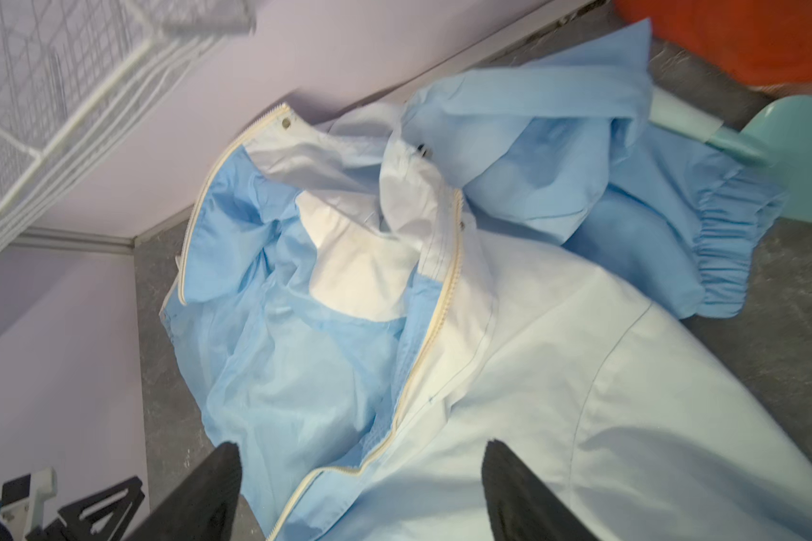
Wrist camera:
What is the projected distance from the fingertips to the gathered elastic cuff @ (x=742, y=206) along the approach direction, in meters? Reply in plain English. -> For the fingertips to be even with the gathered elastic cuff @ (x=742, y=206), the arm must advance 0.168 m.
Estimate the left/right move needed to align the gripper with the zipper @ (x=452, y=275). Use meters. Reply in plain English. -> The left-right offset of the zipper @ (x=452, y=275) with respect to the end effector is 0.070 m to the right.
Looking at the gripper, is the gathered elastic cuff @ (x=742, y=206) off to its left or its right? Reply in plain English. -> With the gripper as reference, the gathered elastic cuff @ (x=742, y=206) sits to the right.
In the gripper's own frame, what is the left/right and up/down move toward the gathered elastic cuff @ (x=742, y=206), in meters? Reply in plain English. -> To line the gripper up with the gathered elastic cuff @ (x=742, y=206) in its own frame, it should move 0.283 m to the right and 0.025 m up.
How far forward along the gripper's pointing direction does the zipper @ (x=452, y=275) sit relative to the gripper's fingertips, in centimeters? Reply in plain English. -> Moving straight along its axis, the tool tip reaches the level of the zipper @ (x=452, y=275) after 14.9 cm.
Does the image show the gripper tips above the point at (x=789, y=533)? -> Yes.
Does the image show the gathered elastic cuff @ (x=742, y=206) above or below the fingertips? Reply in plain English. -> In the image, the gathered elastic cuff @ (x=742, y=206) is above the fingertips.
